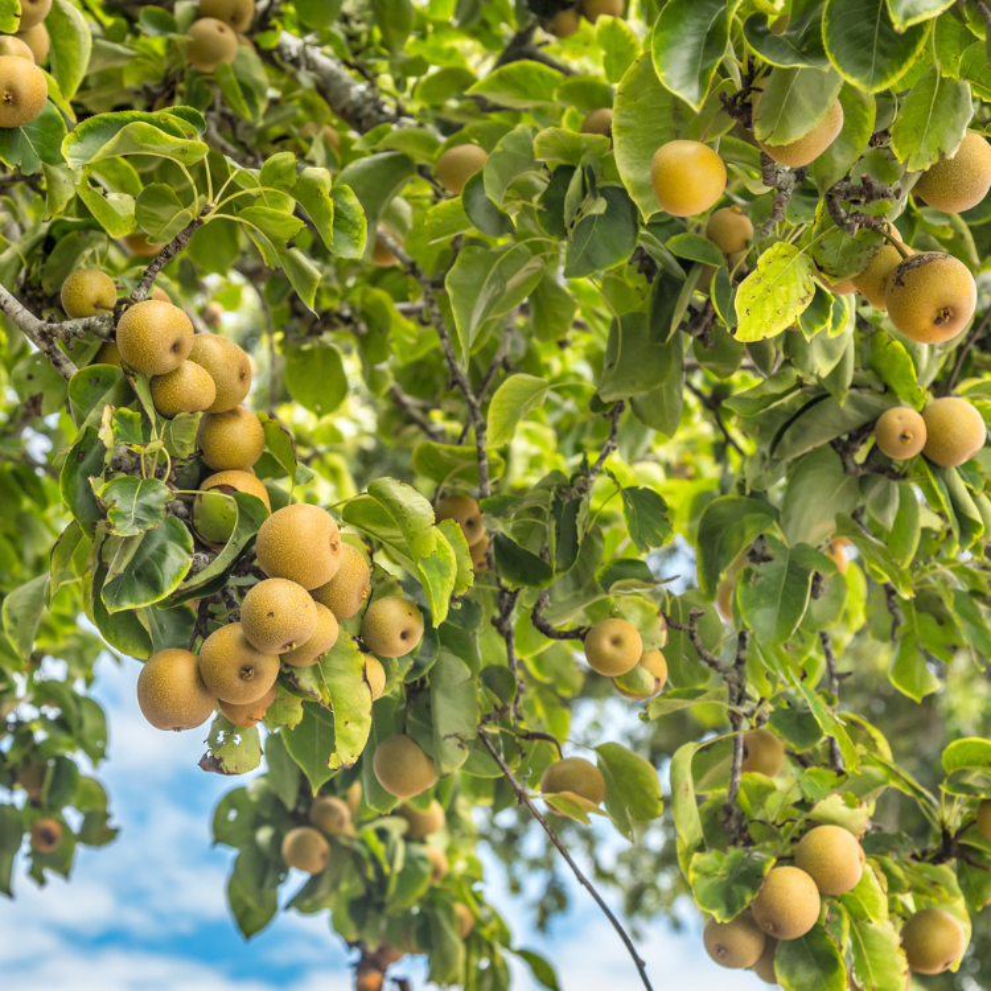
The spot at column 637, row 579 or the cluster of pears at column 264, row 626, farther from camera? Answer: the spot at column 637, row 579
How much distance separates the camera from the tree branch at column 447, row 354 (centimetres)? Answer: 134.0 centimetres
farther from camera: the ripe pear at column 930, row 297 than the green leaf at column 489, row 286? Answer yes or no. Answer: no
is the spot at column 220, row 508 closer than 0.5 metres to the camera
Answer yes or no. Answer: no
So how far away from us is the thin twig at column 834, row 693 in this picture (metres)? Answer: 1.331 metres
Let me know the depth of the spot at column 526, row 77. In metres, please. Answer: 1.271 metres
